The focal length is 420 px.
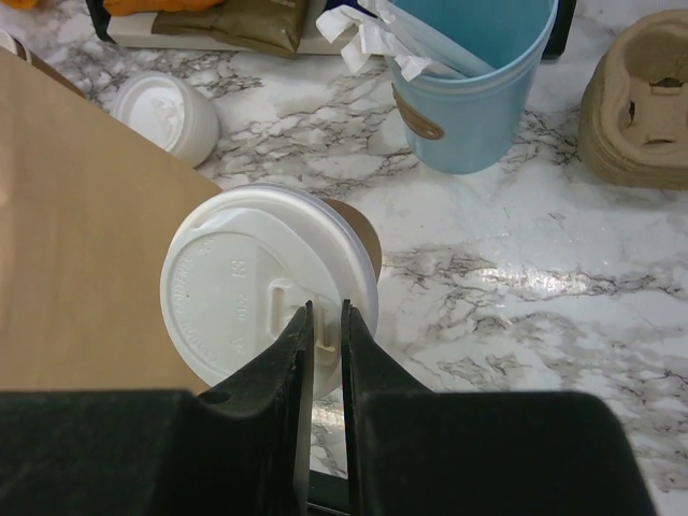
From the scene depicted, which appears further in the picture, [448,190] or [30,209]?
[448,190]

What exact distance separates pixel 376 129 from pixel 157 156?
0.728 feet

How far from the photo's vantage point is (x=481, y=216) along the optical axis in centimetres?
38.1

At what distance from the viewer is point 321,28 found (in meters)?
0.23

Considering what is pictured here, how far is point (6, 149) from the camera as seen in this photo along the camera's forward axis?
0.619 feet

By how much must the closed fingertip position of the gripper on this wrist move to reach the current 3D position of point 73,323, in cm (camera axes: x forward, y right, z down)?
(6.5, -13.4, 1.3)

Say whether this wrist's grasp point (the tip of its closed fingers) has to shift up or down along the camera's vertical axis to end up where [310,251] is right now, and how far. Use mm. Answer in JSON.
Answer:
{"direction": "up", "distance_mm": 23}

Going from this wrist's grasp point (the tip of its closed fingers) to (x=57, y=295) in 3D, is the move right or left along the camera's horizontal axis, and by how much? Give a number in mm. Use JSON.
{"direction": "left", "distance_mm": 137}

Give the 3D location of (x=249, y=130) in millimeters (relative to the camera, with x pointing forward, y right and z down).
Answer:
(453, -104, -140)

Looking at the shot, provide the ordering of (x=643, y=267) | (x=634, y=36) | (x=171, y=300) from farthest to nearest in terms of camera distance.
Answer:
(x=643, y=267), (x=634, y=36), (x=171, y=300)

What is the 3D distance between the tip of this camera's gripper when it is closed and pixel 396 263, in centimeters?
25.1

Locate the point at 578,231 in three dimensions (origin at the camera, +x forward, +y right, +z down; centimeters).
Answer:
(35.9, 19.9, -2.4)

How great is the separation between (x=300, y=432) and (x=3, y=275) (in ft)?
0.55

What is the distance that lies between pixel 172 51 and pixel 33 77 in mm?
337

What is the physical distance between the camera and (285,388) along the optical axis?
0.261ft

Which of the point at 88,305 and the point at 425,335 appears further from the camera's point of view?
the point at 425,335

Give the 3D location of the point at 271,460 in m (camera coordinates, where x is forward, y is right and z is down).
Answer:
(0.064, -0.011, 0.030)

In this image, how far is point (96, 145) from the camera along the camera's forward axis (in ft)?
0.75

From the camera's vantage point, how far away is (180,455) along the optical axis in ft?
0.13

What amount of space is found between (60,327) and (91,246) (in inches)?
1.74

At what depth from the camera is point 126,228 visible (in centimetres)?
24.5

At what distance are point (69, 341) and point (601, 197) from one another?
0.40m

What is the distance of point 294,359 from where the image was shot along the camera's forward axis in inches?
3.77

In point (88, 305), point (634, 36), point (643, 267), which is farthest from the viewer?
point (643, 267)

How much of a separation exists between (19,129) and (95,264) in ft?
0.24

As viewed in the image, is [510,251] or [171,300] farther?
[510,251]

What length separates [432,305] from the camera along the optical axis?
0.38 meters
